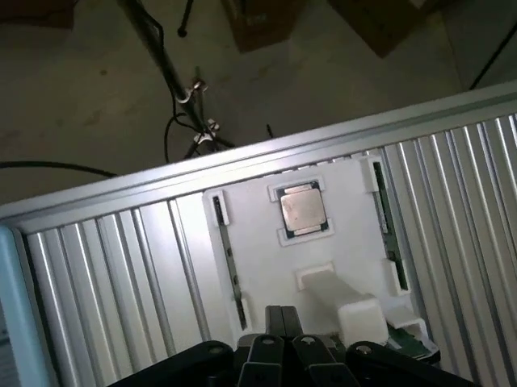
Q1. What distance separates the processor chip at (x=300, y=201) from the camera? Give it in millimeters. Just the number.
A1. 329

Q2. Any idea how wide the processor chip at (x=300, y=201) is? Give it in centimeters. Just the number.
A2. 4.3

